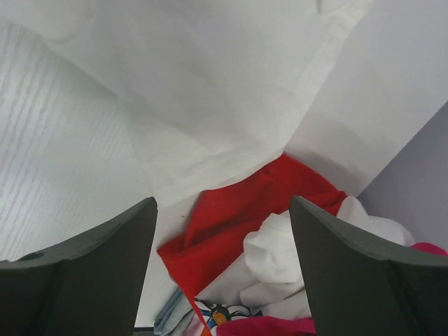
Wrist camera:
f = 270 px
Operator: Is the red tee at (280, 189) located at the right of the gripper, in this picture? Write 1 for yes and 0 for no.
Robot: 1
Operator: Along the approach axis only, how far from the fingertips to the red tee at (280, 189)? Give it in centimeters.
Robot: 7 cm or so.
